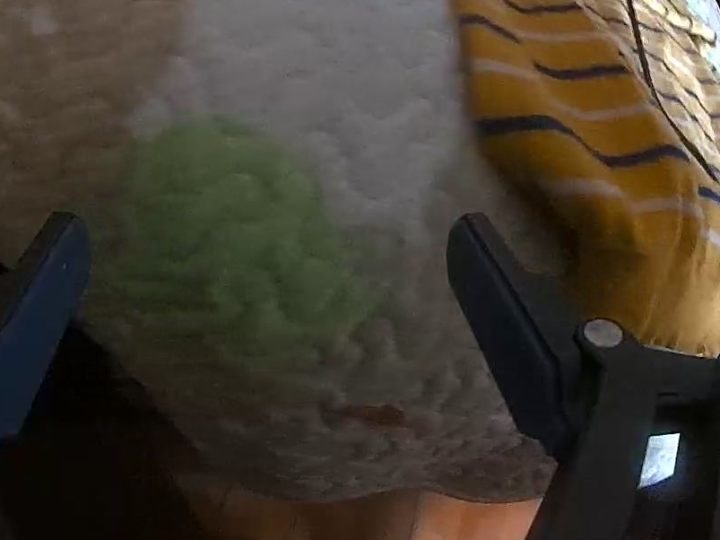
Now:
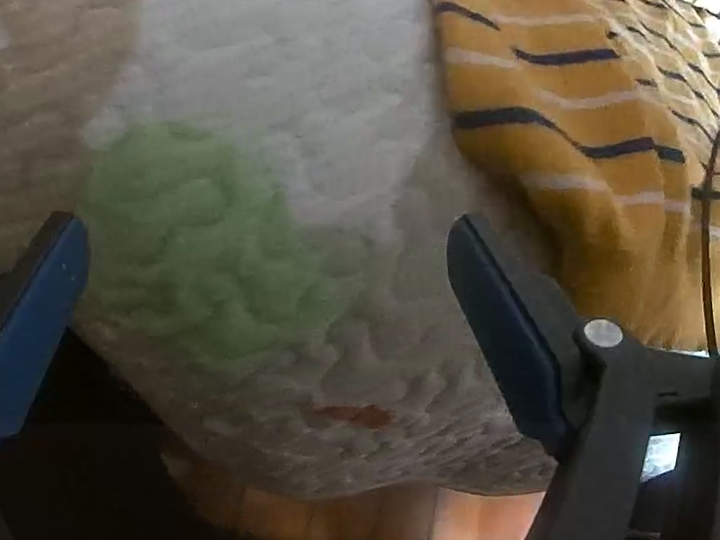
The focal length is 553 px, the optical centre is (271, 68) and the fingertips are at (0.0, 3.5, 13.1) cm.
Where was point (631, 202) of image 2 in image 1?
[646, 207]
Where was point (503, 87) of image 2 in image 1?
[524, 96]
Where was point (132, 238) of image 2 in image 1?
[169, 231]
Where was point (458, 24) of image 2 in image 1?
[483, 36]
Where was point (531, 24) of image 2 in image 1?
[547, 40]
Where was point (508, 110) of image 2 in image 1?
[529, 118]
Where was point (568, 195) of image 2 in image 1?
[585, 200]
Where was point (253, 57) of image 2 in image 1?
[296, 58]
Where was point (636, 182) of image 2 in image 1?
[649, 189]
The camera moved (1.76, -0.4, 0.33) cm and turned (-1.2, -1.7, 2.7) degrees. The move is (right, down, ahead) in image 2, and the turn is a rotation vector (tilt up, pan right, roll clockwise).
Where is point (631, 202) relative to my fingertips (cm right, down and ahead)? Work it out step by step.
Match in image 1: (646, 207)
Lens distortion: too large to triangulate
Depth by eye: about 15.4 cm
Right of the camera: about 12.2 cm
Down from the camera: about 4.5 cm
Offset = (right, down, depth) - fingertips = (12.2, 4.5, 15.4) - (0.0, 3.5, 13.1) = (12.2, 1.0, 2.3) cm
Is that point where the fingertips would close? no
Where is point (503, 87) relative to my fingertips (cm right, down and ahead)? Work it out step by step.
Match in image 1: (524, 96)
Lens distortion: too large to triangulate
Depth by eye: about 17.0 cm
Right of the camera: about 7.6 cm
Down from the camera: about 0.6 cm
Offset = (right, down, depth) - fingertips = (7.6, 0.6, 17.0) - (0.0, 3.5, 13.1) = (7.6, -2.9, 3.9) cm
Is that point where the fingertips would close? no
